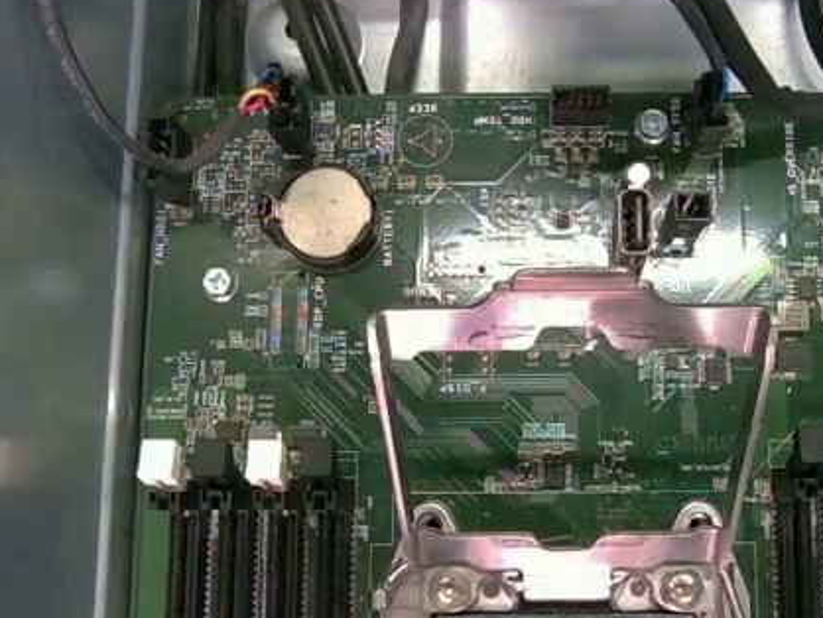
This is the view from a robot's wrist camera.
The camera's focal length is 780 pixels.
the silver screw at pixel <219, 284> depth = 16.9 cm
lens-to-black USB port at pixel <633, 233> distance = 15.9 cm
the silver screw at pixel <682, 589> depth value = 15.6 cm
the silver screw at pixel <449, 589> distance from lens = 15.7 cm
